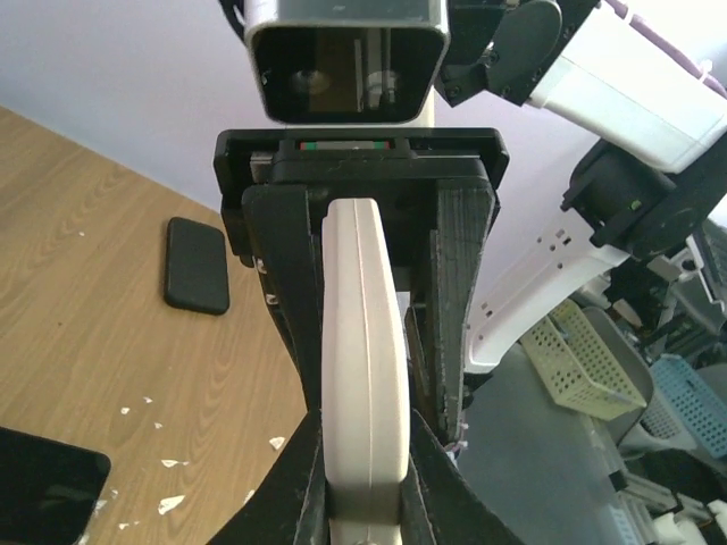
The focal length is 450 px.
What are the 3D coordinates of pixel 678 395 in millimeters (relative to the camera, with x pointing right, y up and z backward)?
(878, -329, -1221)

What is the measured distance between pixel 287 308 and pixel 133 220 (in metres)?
0.512

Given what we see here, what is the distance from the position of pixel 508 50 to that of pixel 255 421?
40.2 cm

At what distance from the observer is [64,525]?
0.311 meters

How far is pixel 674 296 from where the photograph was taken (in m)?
3.283

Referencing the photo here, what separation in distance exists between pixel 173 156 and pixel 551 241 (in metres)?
0.548

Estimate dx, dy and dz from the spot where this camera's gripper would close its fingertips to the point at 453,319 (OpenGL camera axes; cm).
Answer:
(2.6, 2.2, -3.7)

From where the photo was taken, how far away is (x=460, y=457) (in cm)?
60.0

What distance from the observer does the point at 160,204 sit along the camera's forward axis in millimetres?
608

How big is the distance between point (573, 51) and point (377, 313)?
0.224m

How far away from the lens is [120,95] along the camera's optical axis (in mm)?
614

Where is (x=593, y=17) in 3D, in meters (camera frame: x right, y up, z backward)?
(0.114, 0.128, -0.217)

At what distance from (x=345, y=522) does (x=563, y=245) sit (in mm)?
394

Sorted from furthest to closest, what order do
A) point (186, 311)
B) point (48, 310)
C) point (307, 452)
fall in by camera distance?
point (186, 311), point (48, 310), point (307, 452)

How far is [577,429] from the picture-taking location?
834 millimetres

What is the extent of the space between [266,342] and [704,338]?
11.192 ft

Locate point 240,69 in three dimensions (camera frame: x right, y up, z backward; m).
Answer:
(-0.165, 0.281, -0.600)

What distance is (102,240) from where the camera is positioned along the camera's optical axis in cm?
51.0

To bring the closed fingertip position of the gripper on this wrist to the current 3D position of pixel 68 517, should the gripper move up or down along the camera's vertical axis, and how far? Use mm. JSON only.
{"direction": "down", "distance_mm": 137}

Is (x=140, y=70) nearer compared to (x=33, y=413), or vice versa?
(x=33, y=413)

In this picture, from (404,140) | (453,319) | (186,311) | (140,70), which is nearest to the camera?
(453,319)

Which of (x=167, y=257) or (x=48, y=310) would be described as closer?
(x=48, y=310)

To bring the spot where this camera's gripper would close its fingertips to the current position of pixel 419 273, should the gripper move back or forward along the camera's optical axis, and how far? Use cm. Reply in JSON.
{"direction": "forward", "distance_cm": 6.6}

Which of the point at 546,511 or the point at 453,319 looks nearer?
the point at 453,319

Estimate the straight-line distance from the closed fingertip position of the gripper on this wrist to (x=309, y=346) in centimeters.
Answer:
3.7

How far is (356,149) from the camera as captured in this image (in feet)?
0.495

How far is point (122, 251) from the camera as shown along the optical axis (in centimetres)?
51.4
